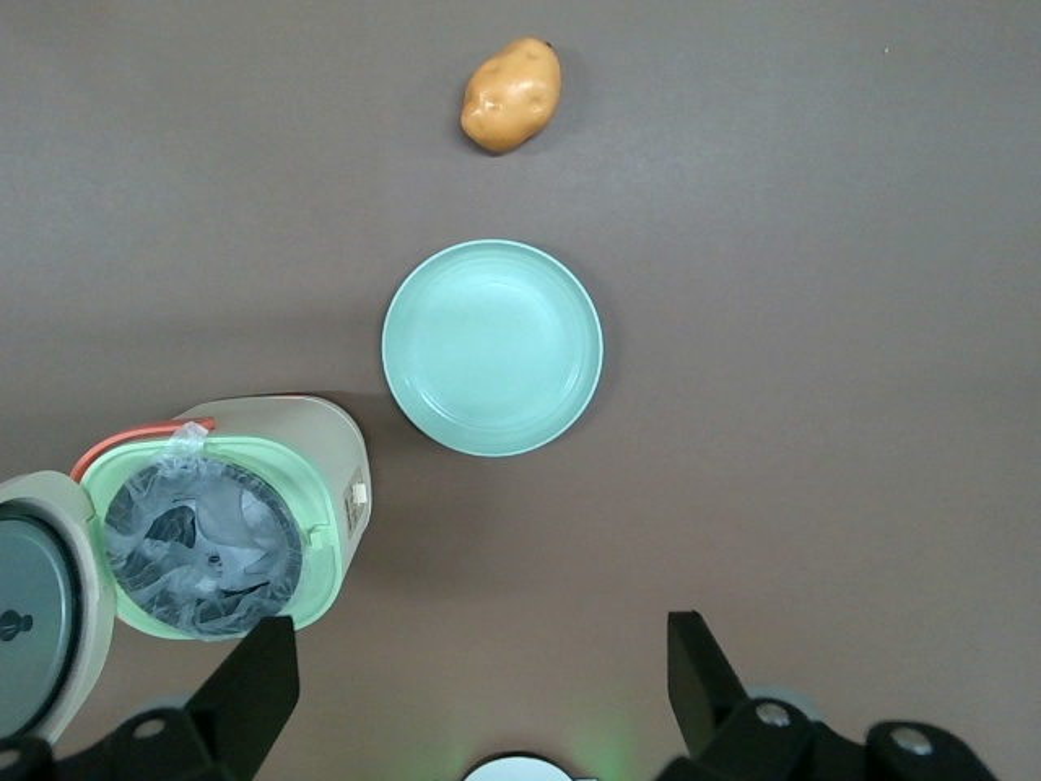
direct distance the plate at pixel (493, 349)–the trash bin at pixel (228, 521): 266 mm.
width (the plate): 200 mm.
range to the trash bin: 435 mm.
